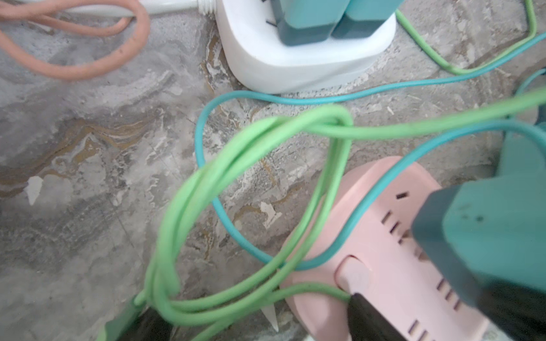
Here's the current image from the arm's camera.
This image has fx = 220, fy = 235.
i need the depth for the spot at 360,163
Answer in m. Approximately 0.147 m
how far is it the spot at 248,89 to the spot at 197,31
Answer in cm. Approximately 4.5 cm
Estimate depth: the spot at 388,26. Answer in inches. Approximately 5.1 in
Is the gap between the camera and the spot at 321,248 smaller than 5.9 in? Yes
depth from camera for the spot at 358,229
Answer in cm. Approximately 10.5 cm
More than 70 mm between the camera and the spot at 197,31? Yes
